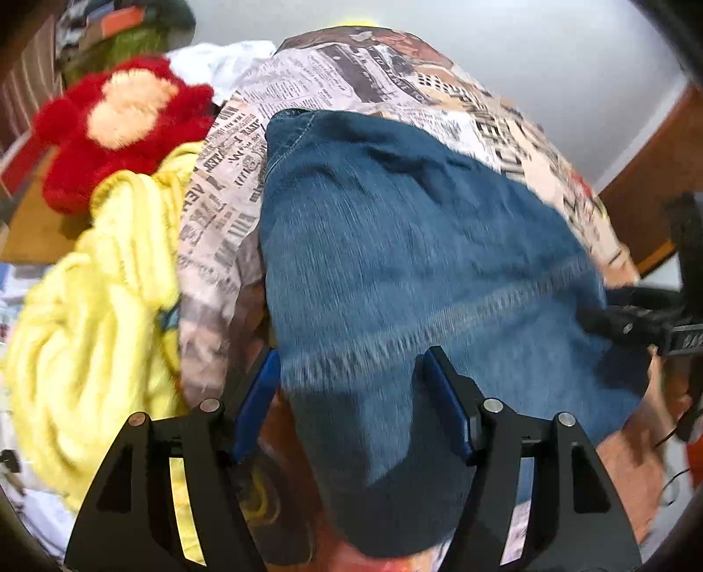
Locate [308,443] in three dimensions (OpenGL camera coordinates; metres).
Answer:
(-0.020, -0.074, -0.108)

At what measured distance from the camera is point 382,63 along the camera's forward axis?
0.394 meters

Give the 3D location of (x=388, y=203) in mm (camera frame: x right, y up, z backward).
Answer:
(20, 44, -145)

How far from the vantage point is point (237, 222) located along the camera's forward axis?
199mm

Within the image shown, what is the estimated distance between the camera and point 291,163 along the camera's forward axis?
6.18 inches

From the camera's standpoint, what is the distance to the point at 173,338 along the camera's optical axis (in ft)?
0.438

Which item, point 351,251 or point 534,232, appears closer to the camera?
point 351,251

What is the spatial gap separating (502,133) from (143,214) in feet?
1.558

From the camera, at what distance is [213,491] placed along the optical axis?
41 millimetres

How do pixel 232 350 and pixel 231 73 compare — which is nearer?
pixel 232 350

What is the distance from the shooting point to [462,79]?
443 mm

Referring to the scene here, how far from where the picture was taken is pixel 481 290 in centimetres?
14.2

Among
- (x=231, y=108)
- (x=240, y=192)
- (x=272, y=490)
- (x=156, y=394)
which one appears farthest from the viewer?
(x=231, y=108)

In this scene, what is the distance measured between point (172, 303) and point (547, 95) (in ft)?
6.205

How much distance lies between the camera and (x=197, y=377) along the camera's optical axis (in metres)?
0.143

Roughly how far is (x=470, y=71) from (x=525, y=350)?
154.2cm

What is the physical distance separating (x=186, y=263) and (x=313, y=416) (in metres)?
0.127

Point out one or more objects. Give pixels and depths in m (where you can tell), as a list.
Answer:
- yellow plush [88, 330]
- folded jeans [396, 264]: 0.136 m
- red plush toy [123, 128]
- newspaper-print bedspread [229, 211]: 0.199 m
